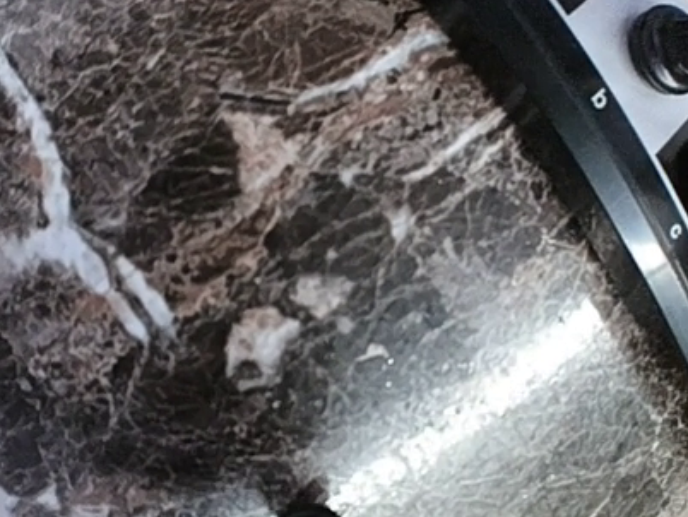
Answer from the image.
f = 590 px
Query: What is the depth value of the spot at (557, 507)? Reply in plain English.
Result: 0.130 m.
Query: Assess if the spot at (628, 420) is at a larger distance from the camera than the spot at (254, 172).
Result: yes
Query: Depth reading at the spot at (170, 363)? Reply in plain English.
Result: The spot at (170, 363) sits about 0.106 m away.
